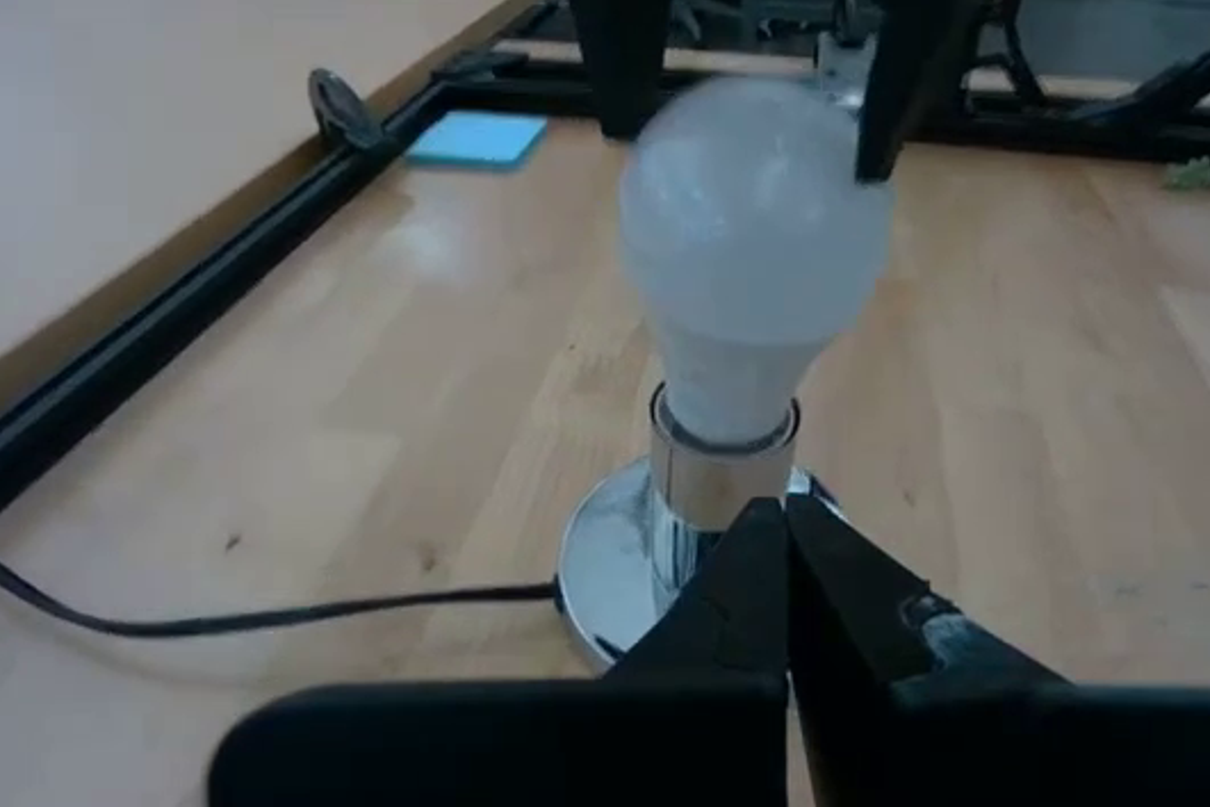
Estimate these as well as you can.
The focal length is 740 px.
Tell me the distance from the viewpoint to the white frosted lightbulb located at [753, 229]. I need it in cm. The camera is 14.4 cm from the white frosted lightbulb located at [753, 229].
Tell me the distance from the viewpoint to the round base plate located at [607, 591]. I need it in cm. The camera is 22.5 cm from the round base plate located at [607, 591].
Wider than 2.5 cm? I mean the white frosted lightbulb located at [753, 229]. Yes
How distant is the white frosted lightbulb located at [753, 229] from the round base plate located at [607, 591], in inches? roughly 5.1 in
